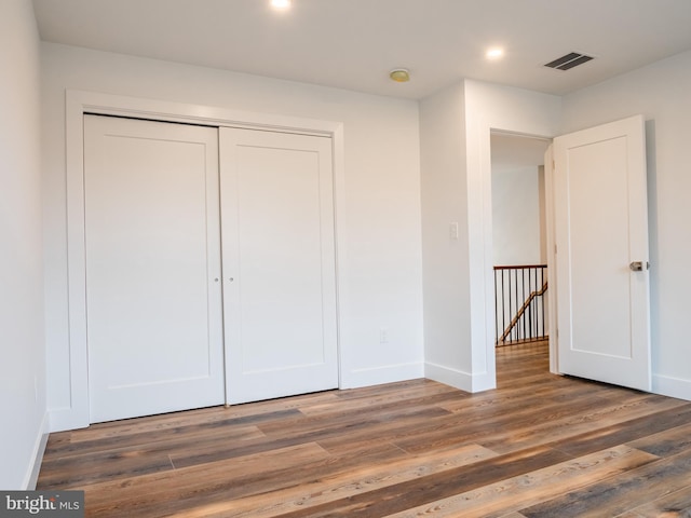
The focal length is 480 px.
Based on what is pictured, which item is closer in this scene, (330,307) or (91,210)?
(91,210)

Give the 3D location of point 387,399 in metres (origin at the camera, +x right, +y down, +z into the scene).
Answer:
(0.31, 1.04, 3.55)

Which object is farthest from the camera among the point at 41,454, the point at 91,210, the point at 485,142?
the point at 485,142

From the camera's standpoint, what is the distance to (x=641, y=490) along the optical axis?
206 cm

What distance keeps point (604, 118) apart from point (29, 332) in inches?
166

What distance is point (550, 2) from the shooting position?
265cm

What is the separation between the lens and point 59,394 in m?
2.97

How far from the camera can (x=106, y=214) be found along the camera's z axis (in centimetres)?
315

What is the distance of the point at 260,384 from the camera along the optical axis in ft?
11.7

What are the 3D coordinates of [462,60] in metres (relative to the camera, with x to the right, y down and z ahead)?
(0.83, -1.40, 3.39)

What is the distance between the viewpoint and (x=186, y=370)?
336 centimetres

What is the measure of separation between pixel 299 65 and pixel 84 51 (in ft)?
4.54

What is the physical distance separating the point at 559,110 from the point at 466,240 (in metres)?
1.59

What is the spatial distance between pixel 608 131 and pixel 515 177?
17.7ft

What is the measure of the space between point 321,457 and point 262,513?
0.61 m

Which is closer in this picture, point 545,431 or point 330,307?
point 545,431

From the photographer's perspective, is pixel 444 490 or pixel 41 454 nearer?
pixel 444 490

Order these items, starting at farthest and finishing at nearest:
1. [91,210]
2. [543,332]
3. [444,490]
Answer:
[543,332], [91,210], [444,490]

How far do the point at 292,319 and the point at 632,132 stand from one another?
115 inches

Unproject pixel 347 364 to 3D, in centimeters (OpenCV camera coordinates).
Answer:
(1, 84, 385)

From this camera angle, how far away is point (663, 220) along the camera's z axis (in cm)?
353

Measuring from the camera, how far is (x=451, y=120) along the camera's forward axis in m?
3.86

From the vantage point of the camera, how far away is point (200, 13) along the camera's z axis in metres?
2.68
